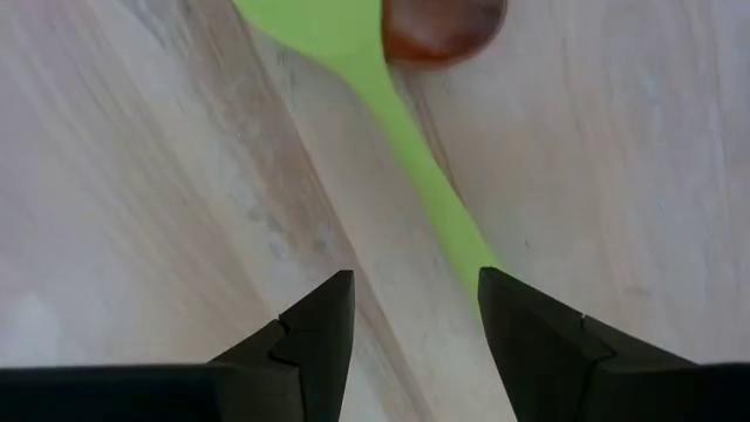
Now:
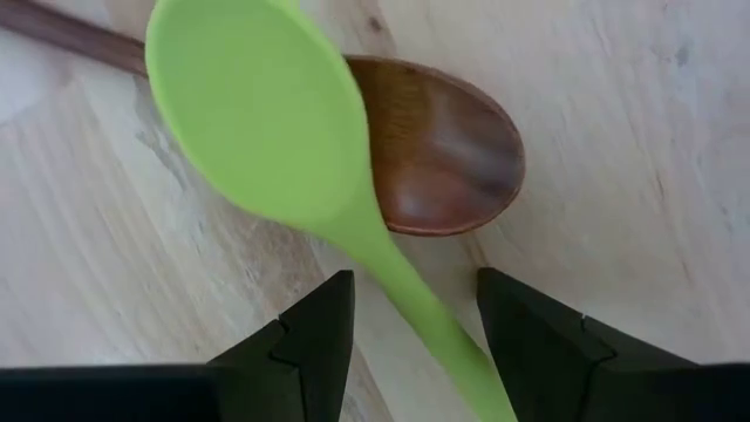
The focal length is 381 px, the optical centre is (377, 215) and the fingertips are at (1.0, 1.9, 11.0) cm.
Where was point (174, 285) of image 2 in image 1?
[161, 149]
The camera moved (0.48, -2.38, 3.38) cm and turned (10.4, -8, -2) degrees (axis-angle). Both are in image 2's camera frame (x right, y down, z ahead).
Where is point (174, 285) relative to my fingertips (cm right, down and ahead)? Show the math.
Match in image 1: (161, 149)
Lens distortion: small
Without the rotation = (161, 149) rotated by (-10.4, 8, 2) degrees = (230, 215)
Parallax in y = 215 − 285 = -70 px
Pixels from centre = 215 − 215 = 0 px
Depth = (focal length × move down − pixels from centre × move ahead) ÷ parallax = (381 × (-2.38) − 0 × 3.38) ÷ (-70) = (-906.78 − 0) ÷ (-70) = -906.78 ÷ (-70) = 13.0 cm
Right of the camera = (x − centre x) × depth ÷ focal length = (174 − 377) × 13.0 ÷ 381 = -6.9 cm
Down from the camera = (y − centre y) × depth ÷ focal length = (285 − 215) × 13.0 ÷ 381 = 2.4 cm
From the fingertips = (right, down, depth) − fingertips = (-6.9, 2.4, 13.0) − (1.0, 1.9, 11.0) = (-7.9, 0.5, 2.0) cm
Between the fingers? no
